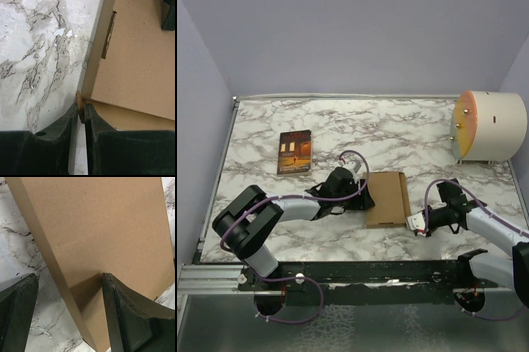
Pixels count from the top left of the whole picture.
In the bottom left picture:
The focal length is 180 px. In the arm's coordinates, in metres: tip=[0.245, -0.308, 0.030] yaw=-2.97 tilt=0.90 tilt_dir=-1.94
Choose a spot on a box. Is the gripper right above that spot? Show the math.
Box: at (95, 219)
Where the gripper would land: (69, 276)
Error right in the image ≈ 0.011 m
Error up in the image ≈ 0.046 m
Image right, in the arm's axes = (cos(yaw), sin(yaw)) = (cos(-2.97), sin(-2.97)) = (-0.985, -0.171)
Image up, in the arm's axes = (-sin(yaw), cos(yaw)) = (0.171, -0.985)
Move = error right × image right + error up × image up = 0.011 × (-0.985, -0.171) + 0.046 × (0.171, -0.985) = (-0.003, -0.047) m
New position = tip + move = (0.245, -0.308) + (-0.003, -0.047) = (0.242, -0.355) m
Length of the move = √((-0.003)² + (-0.047)²) = 0.047 m
Lined up (within 0.02 m)? 0.047 ≥ 0.02, so no
